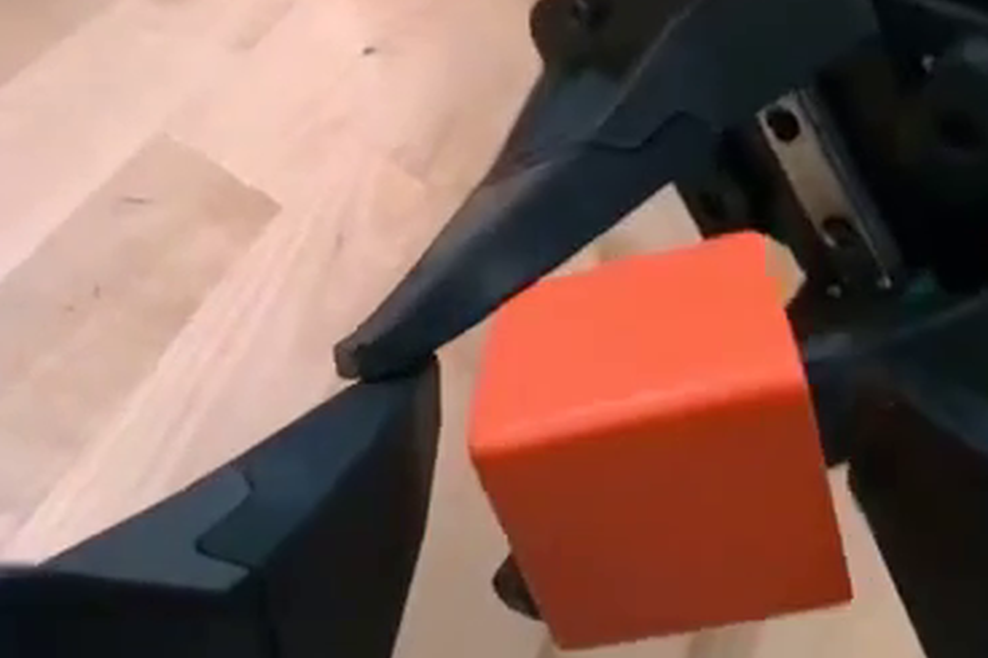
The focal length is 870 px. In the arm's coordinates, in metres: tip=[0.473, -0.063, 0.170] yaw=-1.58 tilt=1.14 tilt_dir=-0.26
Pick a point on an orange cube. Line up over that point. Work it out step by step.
Orange cube: at (643, 433)
Going straight down, the gripper lands at: (638, 405)
Offset right in the picture ~ -0.011 m
Offset up in the picture ~ -0.015 m
Picture right, in the arm's axes = (cos(yaw), sin(yaw)) = (cos(-1.58), sin(-1.58)) = (-0.009, -1.000)
Picture up, in the arm's axes = (-sin(yaw), cos(yaw)) = (1.000, -0.009)
Move = offset right * picture right + offset up * picture up = -0.011 * (-0.009, -1.000) + (-0.015) * (1.000, -0.009) = (-0.015, 0.011) m
Goal = tip + move = (0.473, -0.063) + (-0.015, 0.011) = (0.458, -0.052) m
Length of the move = sqrt((-0.015)**2 + 0.011**2) = 0.019 m
Lined up to begin with (within 0.02 m)? 0.019 < 0.02, so yes
